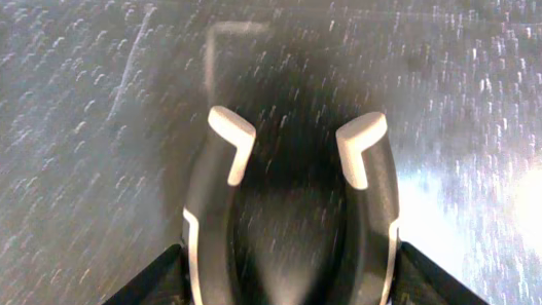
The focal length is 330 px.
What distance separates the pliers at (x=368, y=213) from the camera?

around 8.2 cm

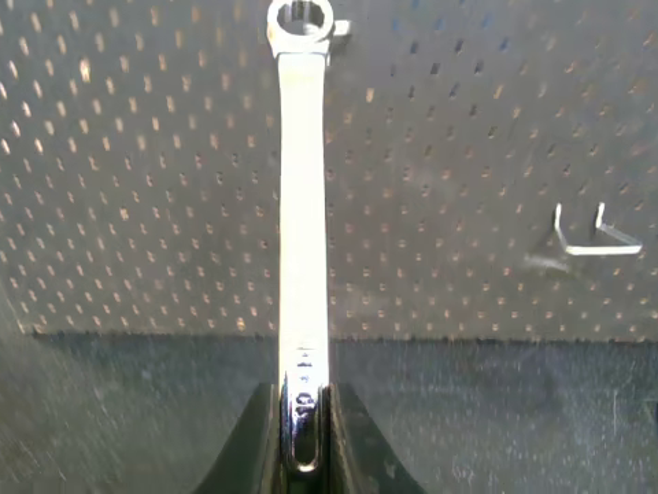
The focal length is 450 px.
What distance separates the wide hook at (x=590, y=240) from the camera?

around 32.5 cm

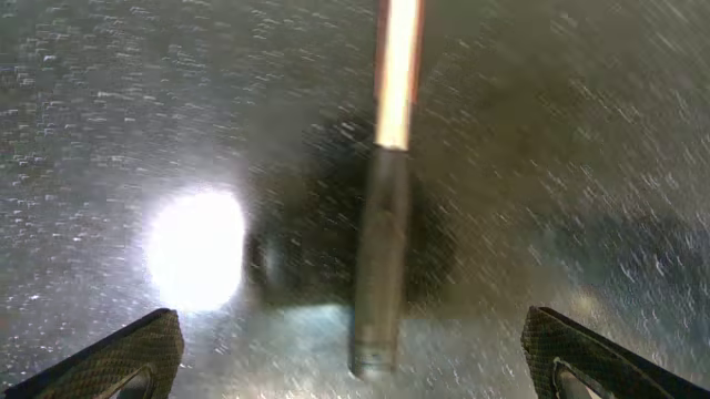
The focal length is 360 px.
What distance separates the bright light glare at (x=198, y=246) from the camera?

around 13.0 cm

